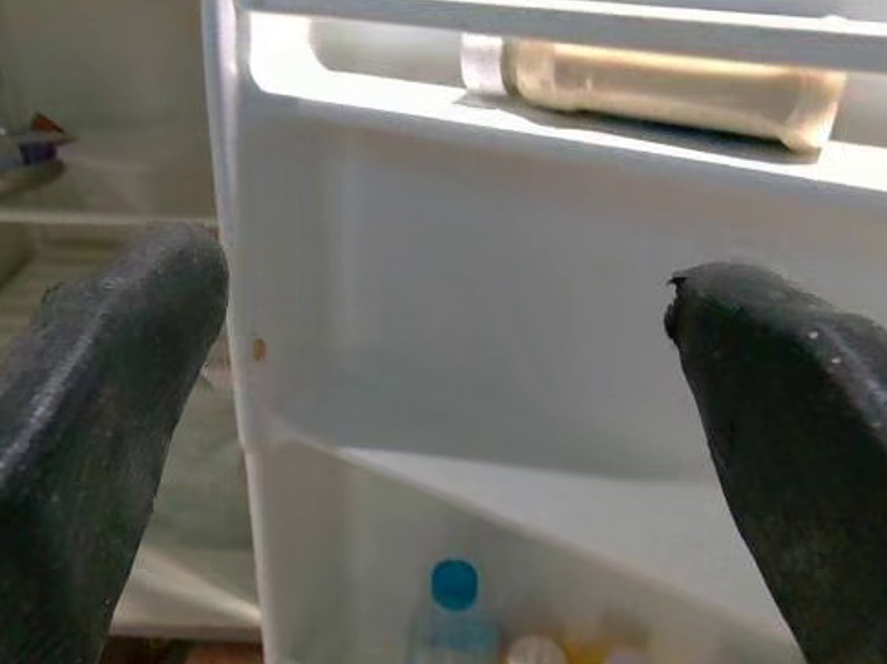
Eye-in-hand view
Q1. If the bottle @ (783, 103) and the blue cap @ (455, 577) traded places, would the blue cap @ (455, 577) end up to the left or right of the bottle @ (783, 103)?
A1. right

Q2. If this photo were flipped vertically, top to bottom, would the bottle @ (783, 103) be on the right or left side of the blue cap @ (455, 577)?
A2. right

